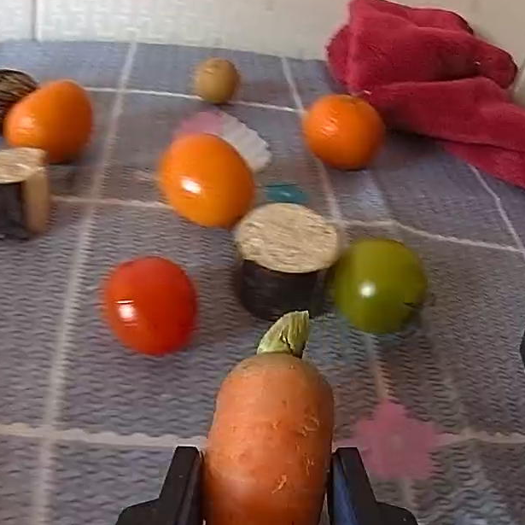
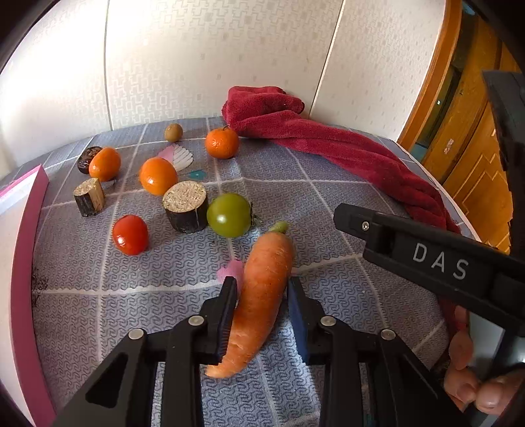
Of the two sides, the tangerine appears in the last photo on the left.
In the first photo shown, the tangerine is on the right.
